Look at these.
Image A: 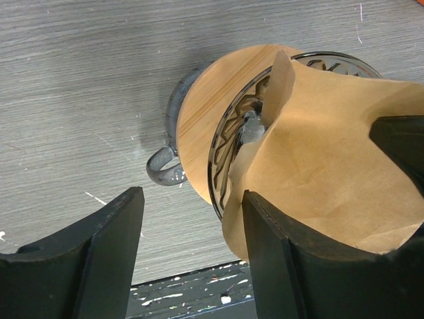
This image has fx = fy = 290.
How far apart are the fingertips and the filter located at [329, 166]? 2.9 in.
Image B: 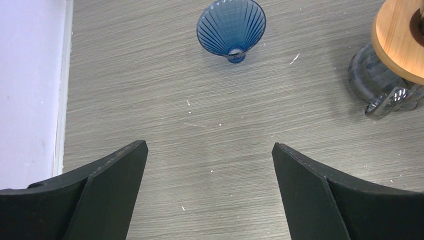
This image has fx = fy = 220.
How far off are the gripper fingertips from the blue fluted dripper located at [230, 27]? I'd put it at 9.6 in.
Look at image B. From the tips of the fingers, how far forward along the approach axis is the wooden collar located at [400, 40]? 4.7 in or so.
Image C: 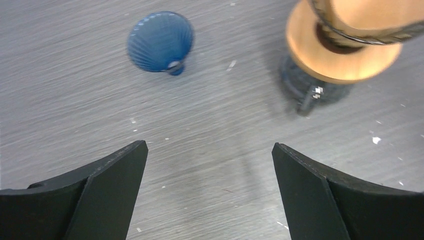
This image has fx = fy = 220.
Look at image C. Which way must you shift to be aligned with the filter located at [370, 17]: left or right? Right, I think.
